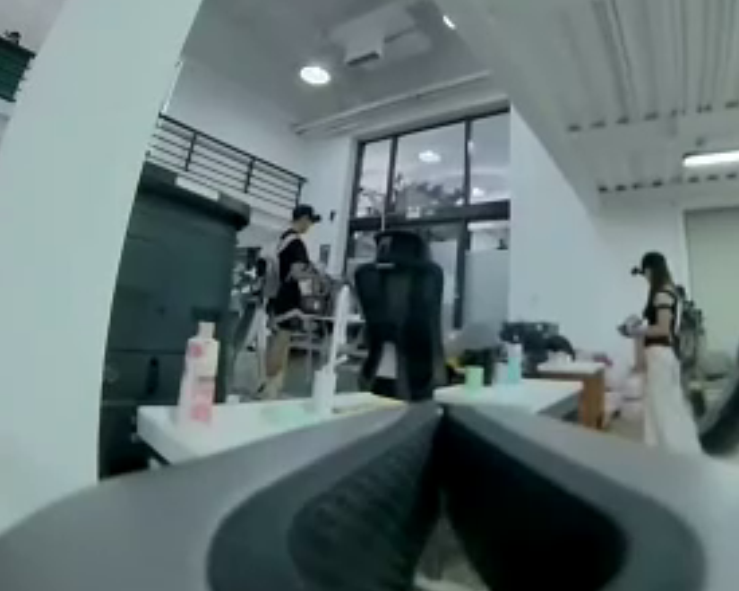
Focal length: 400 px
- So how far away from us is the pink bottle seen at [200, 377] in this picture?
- 83.2 centimeters.
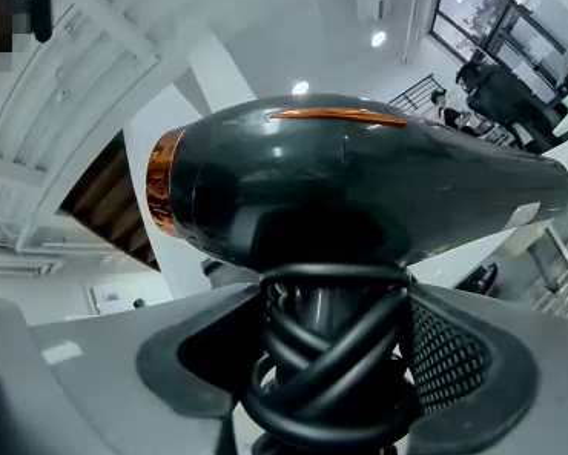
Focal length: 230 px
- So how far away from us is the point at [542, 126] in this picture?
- 74.7 centimeters.
